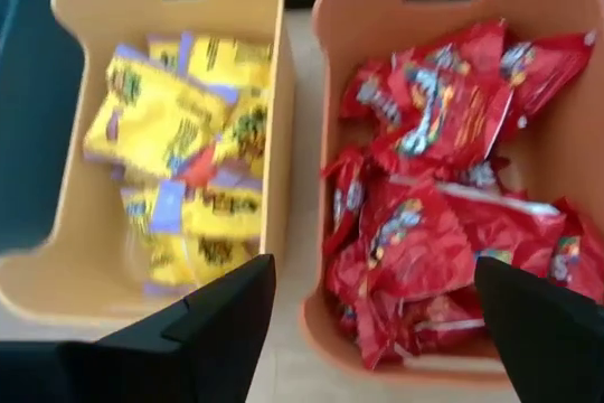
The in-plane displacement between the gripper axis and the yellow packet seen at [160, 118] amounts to 12.5 cm to the left and 2.6 cm up.
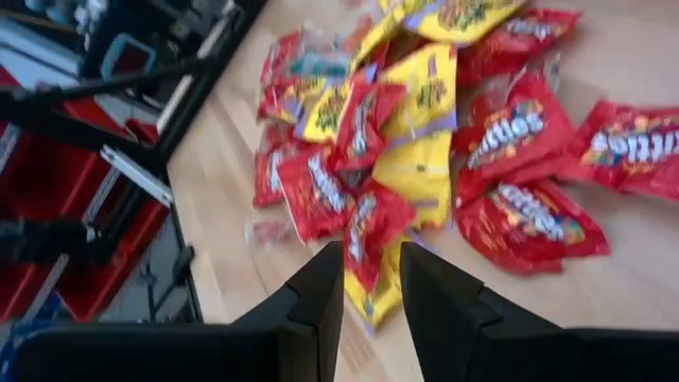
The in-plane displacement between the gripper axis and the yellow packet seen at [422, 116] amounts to 4.8 cm to the right and 2.1 cm up.
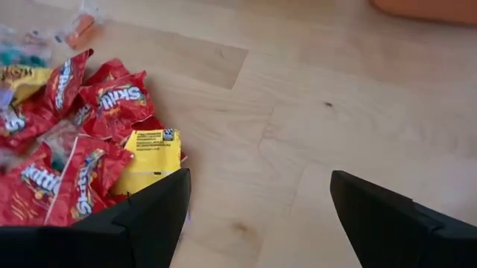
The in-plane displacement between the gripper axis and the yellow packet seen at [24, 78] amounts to 25.1 cm to the left and 2.1 cm up.
